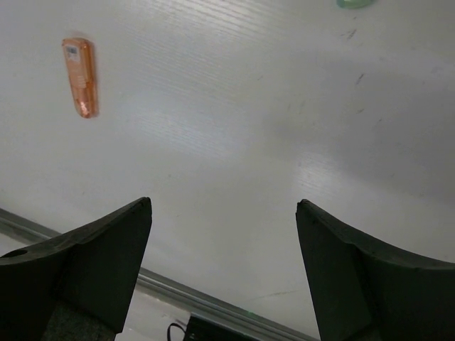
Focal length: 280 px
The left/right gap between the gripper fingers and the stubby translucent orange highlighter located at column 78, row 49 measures 0.152 m to the left.
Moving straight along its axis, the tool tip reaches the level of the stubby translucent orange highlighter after 0.189 m.
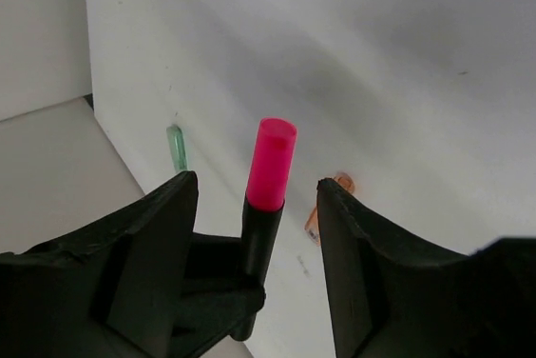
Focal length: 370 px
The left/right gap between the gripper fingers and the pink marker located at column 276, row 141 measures 0.008 m to the right.
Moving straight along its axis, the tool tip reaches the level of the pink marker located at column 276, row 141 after 0.013 m.
